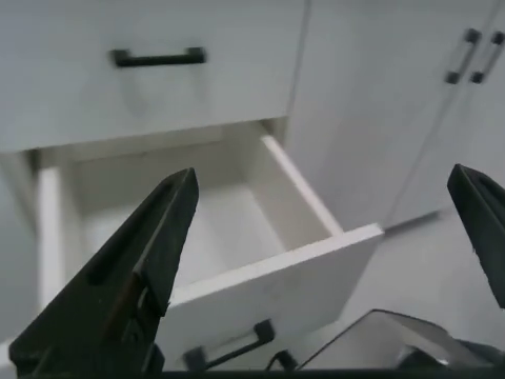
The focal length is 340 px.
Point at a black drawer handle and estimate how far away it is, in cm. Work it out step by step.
Location: (124, 61)
Endpoints: (112, 59), (205, 56)
Size in the image = sqrt((205 - 112)**2 + (59 - 56)**2) = 93 px
Physical size ~ 10.2 cm
Depth = focal length * physical size / size in the image = 340 * 10.2 / 93 = 37.3 cm
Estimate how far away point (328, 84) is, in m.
0.560
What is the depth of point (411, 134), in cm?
81.1
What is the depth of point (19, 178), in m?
0.419
